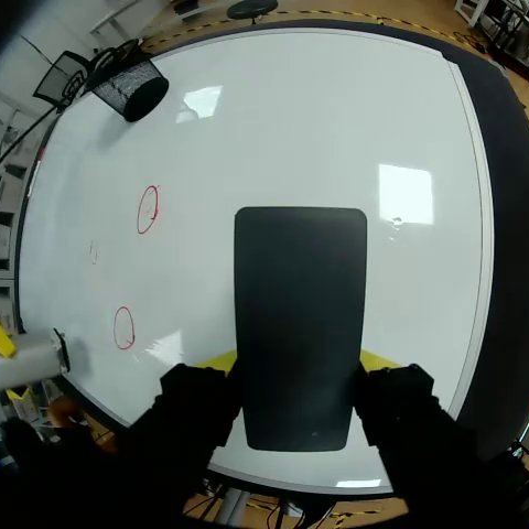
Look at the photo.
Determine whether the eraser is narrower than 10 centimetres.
Yes
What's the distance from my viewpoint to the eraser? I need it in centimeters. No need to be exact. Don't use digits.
Eight centimetres
